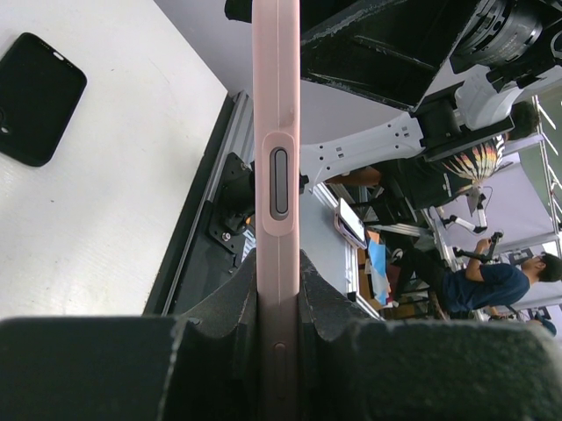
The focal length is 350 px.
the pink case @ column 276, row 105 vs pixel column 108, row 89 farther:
pixel column 108, row 89
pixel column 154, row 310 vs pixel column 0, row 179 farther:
pixel column 154, row 310
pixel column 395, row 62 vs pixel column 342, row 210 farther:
pixel column 342, row 210
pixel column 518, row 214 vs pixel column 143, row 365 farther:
pixel column 518, row 214
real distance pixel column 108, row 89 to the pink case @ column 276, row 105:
458 millimetres
